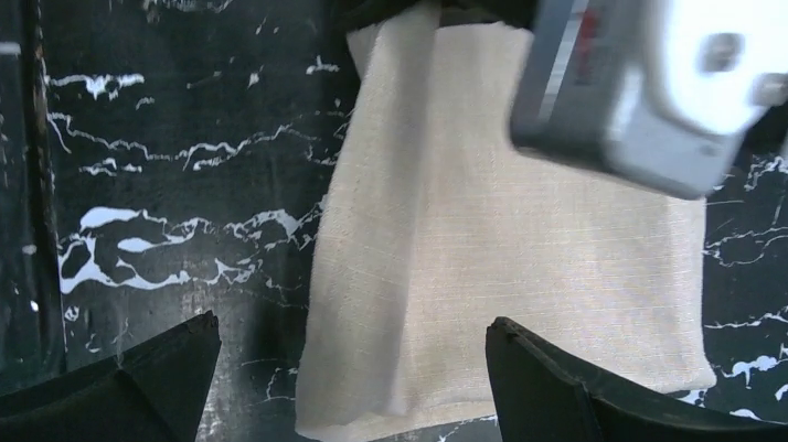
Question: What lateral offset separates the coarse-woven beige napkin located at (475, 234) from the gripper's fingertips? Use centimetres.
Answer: Right by 6.0 centimeters

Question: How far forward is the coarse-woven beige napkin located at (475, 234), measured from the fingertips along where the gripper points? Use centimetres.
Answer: Approximately 8.7 centimeters

